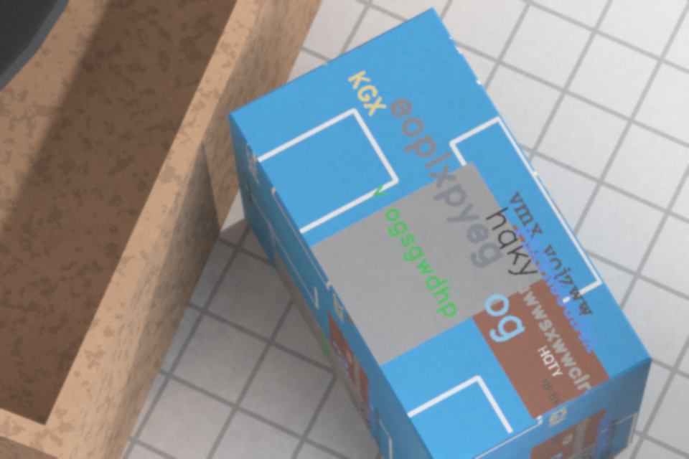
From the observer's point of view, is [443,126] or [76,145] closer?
[443,126]

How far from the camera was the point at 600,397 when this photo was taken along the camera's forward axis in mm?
765

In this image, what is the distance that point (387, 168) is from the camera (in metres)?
0.78

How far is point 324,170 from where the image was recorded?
776 millimetres

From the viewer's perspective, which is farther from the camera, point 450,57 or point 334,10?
point 334,10

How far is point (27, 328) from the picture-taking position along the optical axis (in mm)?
846

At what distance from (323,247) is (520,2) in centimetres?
14.5

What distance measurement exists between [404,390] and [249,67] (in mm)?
112

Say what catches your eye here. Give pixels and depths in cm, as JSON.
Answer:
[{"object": "box", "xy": [435, 259], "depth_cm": 76.7}]

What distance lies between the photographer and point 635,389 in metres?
0.78

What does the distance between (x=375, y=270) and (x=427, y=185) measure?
0.089 feet

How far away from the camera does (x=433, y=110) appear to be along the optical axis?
78.1cm

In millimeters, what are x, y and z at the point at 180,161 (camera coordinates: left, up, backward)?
(44, 18, -785)

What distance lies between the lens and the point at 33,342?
0.84 metres

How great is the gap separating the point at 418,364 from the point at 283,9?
12.6 centimetres

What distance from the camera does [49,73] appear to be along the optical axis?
87.3cm

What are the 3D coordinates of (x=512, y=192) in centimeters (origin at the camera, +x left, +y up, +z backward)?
(-4.4, 1.0, -77.3)
